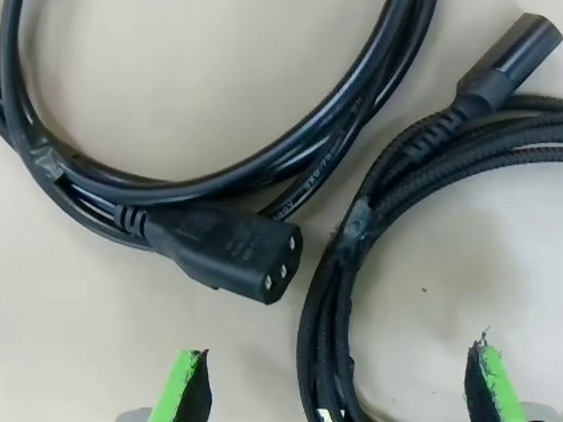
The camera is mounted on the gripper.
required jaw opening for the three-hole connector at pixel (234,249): 2.1cm
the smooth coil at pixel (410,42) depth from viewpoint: 13.0cm
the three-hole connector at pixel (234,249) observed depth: 12.6cm
